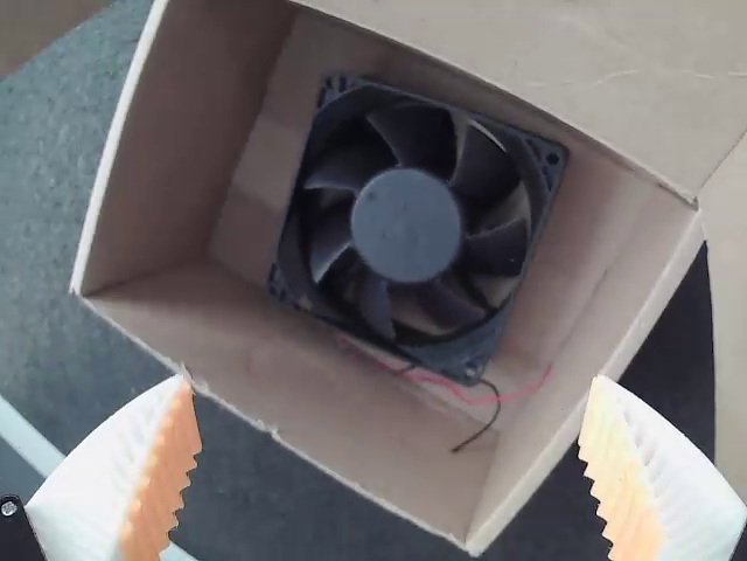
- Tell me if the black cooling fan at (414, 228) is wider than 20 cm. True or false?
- False
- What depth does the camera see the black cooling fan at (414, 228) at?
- Its depth is about 22.6 cm.
